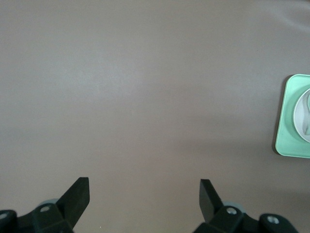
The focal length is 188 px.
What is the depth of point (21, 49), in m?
0.607
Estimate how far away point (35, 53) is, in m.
0.608
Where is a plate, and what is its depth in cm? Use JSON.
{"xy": [303, 121], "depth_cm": 59.6}
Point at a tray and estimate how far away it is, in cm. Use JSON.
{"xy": [286, 126], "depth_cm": 60.8}
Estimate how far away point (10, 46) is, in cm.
60.7
